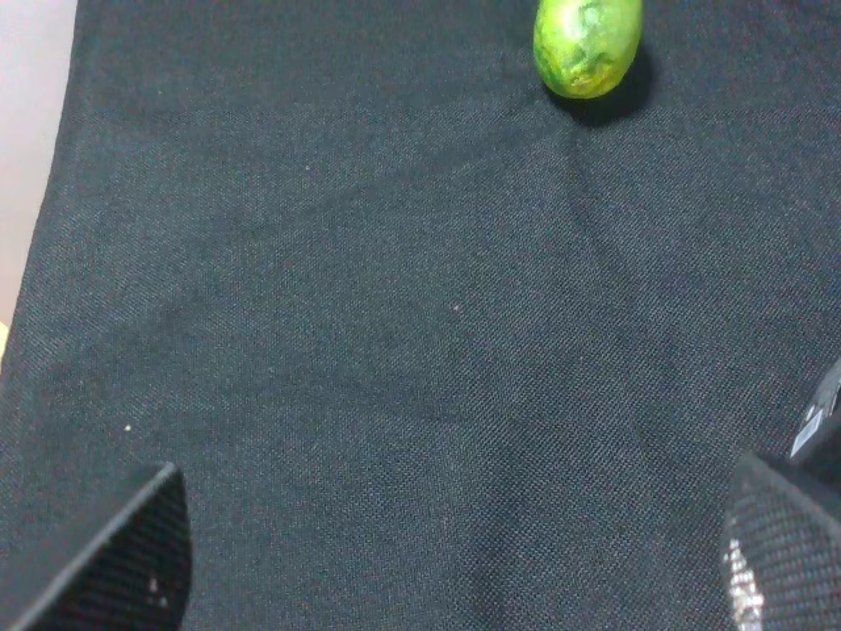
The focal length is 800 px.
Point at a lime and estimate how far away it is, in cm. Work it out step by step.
Location: (588, 45)
Edges: (534, 49), (637, 49)
Apparent span = 637 − 534 = 103 px
True span ≈ 5.8 cm
Distance = focal length × true span / apparent span = 800 × 5.8 / 103 = 45.0 cm
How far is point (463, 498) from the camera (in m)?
0.366
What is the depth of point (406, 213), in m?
0.452
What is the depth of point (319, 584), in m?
0.351
